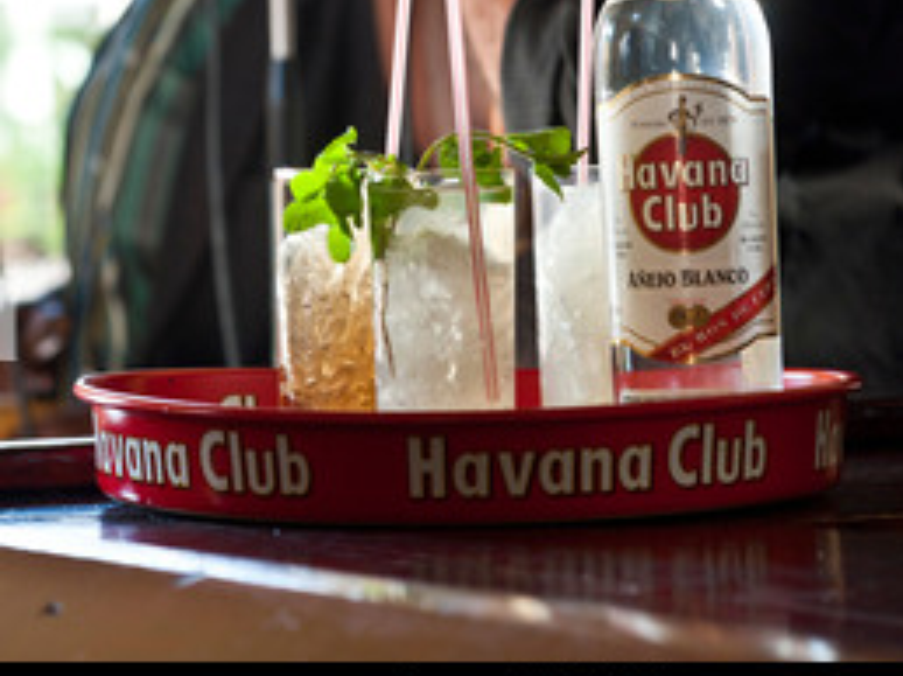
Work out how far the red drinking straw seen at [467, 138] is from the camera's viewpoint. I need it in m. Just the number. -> 1.67
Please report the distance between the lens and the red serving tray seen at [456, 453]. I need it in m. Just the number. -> 1.61
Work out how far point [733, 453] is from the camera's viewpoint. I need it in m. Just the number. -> 1.65
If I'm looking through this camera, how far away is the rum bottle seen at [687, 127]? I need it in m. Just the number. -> 1.70
